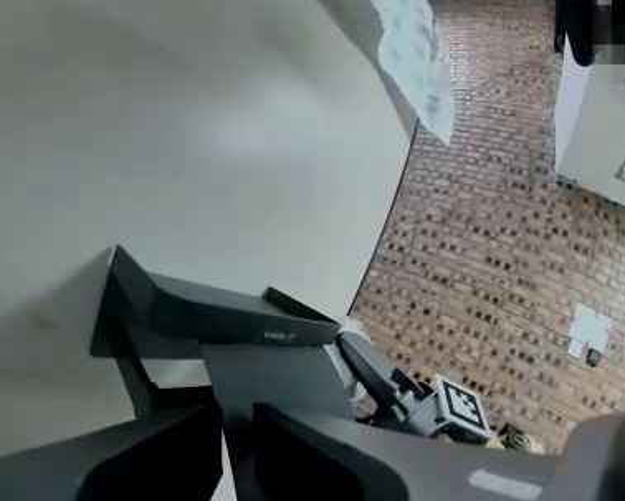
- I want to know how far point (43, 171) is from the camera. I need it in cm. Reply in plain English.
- Seen from the camera, point (43, 171) lies at a depth of 10.2 cm.
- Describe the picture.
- A wrist or gripper camera looks over a pale table with a dark grey angular object on it, beside a brown patterned floor with a white sheet lying on it.
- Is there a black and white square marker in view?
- Yes, near the bottom.
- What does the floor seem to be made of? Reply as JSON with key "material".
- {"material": "brick or tile"}
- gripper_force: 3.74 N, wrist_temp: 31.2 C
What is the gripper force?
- The gripper force is 3.74 N.
